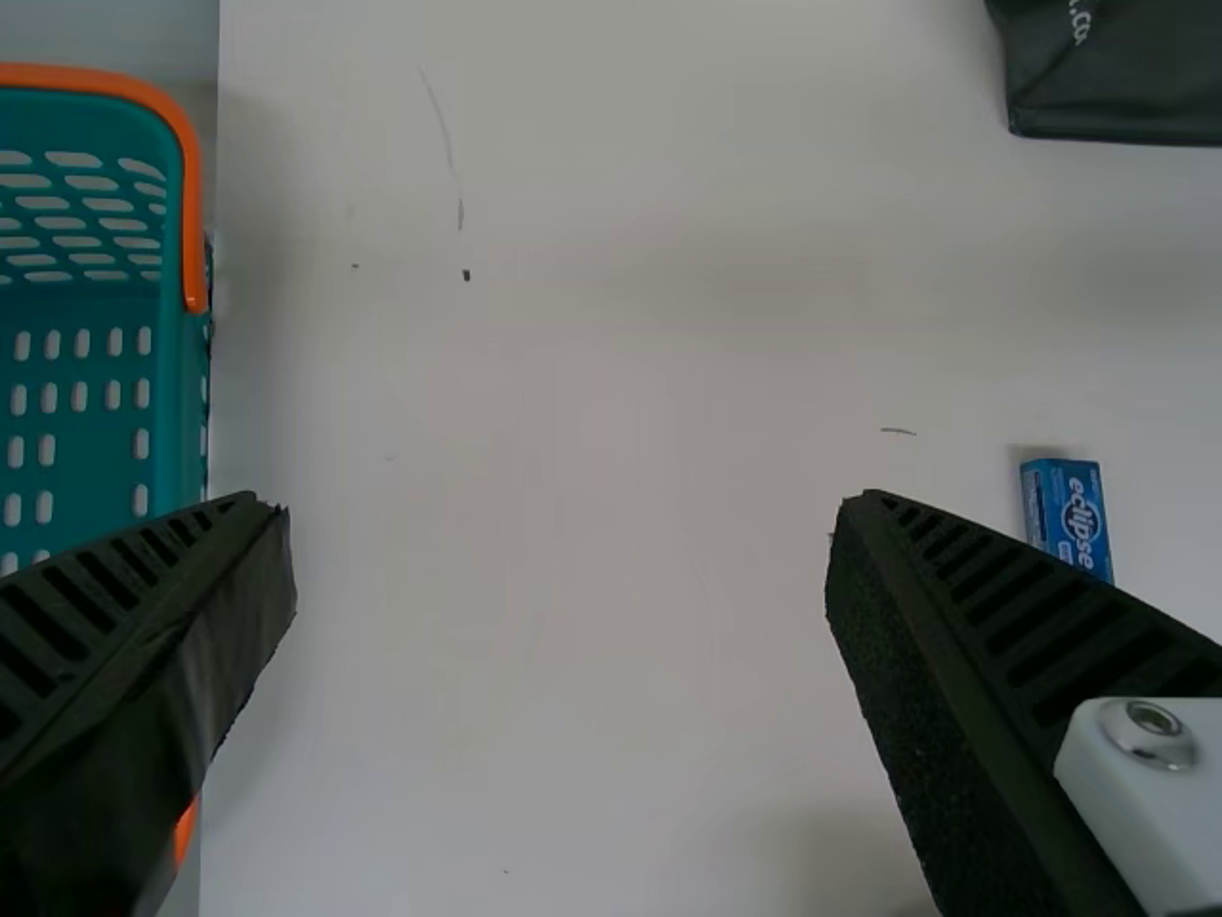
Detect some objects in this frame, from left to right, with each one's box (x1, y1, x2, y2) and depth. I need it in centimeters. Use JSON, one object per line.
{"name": "teal plastic basket", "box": [0, 65, 208, 573], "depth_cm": 49.6}
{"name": "black pouch", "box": [985, 0, 1222, 145], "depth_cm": 45.4}

